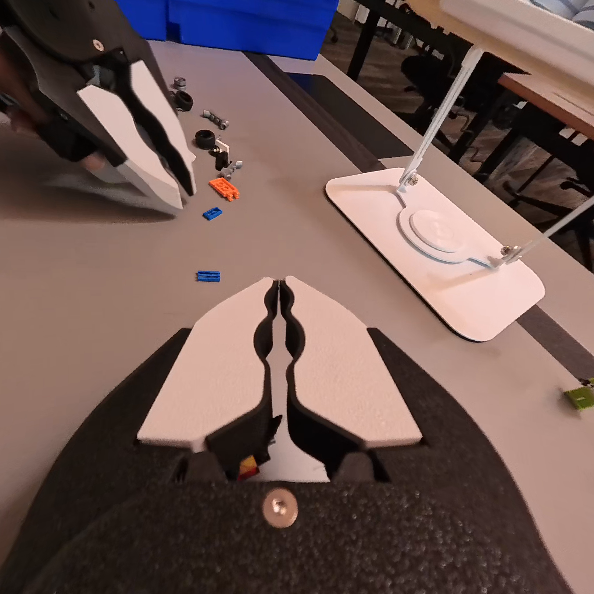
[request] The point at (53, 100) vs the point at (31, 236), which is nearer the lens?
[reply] Pretty sure it's the point at (53, 100).
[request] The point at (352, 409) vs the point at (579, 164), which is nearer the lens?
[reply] Pretty sure it's the point at (352, 409).
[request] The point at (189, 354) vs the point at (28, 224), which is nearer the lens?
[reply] Pretty sure it's the point at (189, 354).
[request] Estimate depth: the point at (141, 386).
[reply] The camera is 7.3 centimeters from the point at (141, 386).
